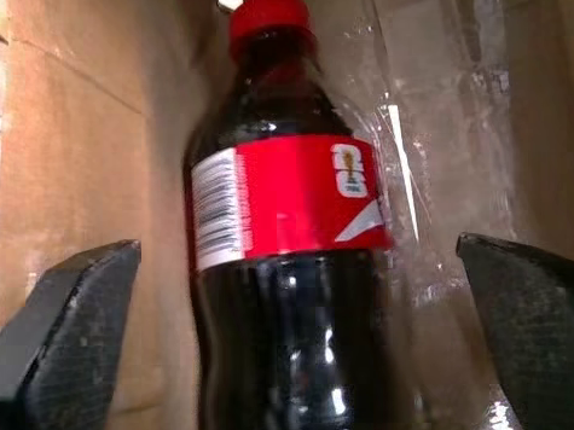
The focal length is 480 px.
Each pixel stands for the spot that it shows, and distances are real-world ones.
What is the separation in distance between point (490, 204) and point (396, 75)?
56 mm

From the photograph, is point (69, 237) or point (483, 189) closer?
point (69, 237)

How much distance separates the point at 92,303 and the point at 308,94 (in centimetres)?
9.1

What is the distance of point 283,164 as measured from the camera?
13.1 centimetres

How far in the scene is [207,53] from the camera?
0.575 feet

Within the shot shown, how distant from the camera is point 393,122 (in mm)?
170

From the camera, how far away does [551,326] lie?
7.8 cm

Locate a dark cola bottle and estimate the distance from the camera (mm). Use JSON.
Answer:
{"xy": [288, 283], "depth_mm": 121}

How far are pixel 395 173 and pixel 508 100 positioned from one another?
0.041m

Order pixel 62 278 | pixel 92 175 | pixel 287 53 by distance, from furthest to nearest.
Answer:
pixel 287 53 > pixel 92 175 > pixel 62 278

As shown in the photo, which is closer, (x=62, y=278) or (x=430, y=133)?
(x=62, y=278)

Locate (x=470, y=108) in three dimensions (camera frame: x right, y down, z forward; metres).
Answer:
(0.061, -0.035, 0.162)

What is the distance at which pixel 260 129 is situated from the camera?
0.441 ft

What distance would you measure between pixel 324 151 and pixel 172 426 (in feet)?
0.273

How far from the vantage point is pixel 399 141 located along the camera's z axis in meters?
0.168

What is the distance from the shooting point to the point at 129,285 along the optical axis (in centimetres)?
8.7

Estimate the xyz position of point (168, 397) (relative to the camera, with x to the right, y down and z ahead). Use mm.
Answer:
(-31, 48, 122)

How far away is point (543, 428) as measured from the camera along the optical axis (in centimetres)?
8.2
